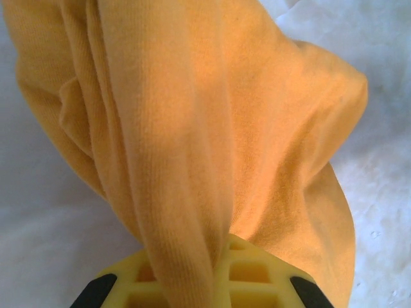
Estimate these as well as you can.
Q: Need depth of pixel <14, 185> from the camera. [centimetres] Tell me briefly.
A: The depth of pixel <14, 185> is 11.8 cm.
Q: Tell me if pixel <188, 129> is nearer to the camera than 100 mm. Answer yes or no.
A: Yes
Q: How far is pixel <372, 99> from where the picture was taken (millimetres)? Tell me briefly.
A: The range from the camera to pixel <372, 99> is 260 mm.
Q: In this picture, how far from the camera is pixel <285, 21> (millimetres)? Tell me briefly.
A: The distance between the lens and pixel <285, 21> is 206 mm.
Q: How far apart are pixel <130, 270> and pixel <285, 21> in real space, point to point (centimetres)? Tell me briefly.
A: Between pixel <130, 270> and pixel <285, 21>, the distance is 21.8 cm.
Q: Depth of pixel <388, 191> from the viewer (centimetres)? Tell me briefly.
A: The camera sees pixel <388, 191> at a depth of 26.7 cm.
